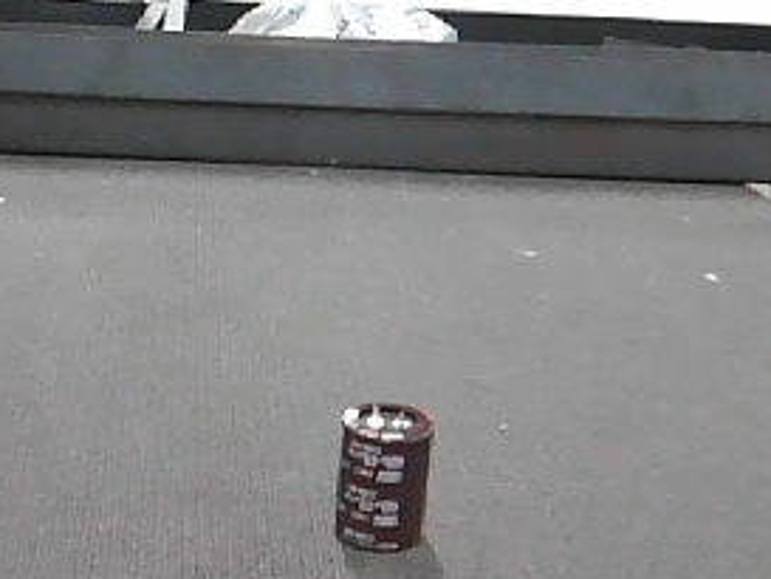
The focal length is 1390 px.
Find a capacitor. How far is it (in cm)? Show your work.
Pixel: (385, 481)
Edge pixels: (378, 552), (390, 406)
Size in the image = sqrt((390 - 378)^2 + (552 - 406)^2) = 146 px
Actual size ≈ 4.8 cm
Distance = focal length * actual size / size in the image = 1390 * 4.8 / 146 = 45.7 cm
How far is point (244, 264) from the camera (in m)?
0.730
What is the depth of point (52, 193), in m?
0.836
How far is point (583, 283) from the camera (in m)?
0.726
